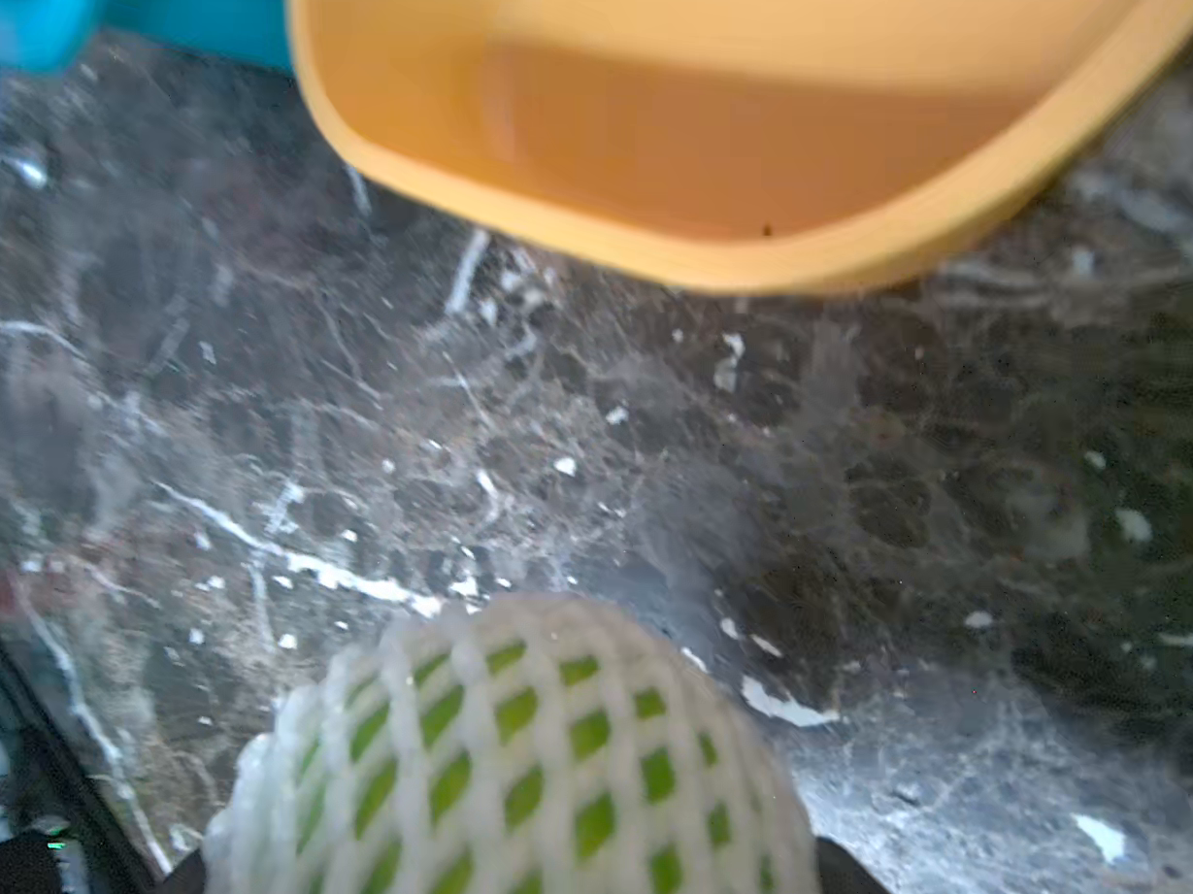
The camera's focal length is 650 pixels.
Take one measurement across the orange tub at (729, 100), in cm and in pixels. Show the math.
Real span ≈ 13.8 cm
Edge pixels: (307, 100), (1129, 100)
Apparent span = 1129 − 307 = 822 px
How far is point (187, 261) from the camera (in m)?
0.296
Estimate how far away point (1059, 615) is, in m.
0.124
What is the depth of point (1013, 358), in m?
0.126
